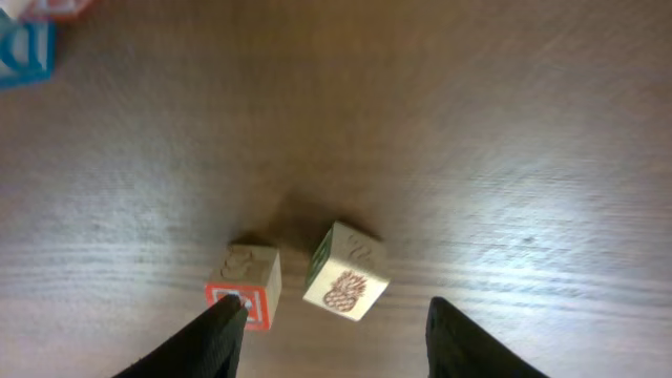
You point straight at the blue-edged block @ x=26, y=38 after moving 116 millimeters to the left and 69 millimeters up.
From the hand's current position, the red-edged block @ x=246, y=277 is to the left.
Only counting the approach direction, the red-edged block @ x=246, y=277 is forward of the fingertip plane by 59 millimeters.
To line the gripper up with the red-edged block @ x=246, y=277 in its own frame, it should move 42 millimeters to the left and 37 millimeters down.
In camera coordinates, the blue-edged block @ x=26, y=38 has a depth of 128 millimeters.
